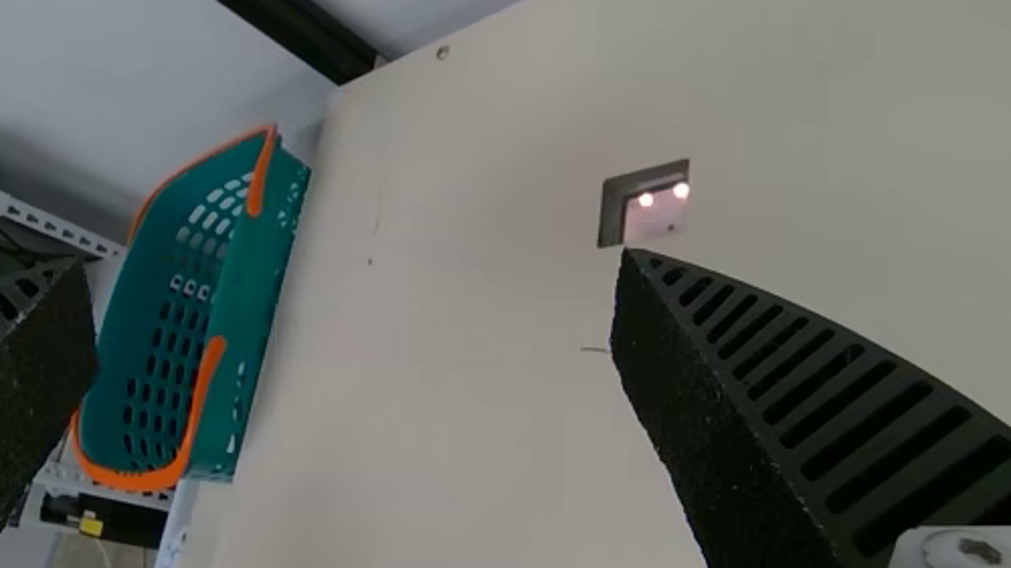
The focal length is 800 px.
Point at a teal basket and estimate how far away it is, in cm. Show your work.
Position in the image: (162, 417)
Endpoints: (143, 489), (230, 145)
Size in pixels = √((230 − 143)² + (489 − 145)²) = 355 px
Actual size ≈ 38.3 cm
Distance = focal length × actual size / size in pixels = 800 × 38.3 / 355 = 86.3 cm
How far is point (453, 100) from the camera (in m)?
0.687
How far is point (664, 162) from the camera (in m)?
0.501
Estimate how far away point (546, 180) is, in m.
0.570
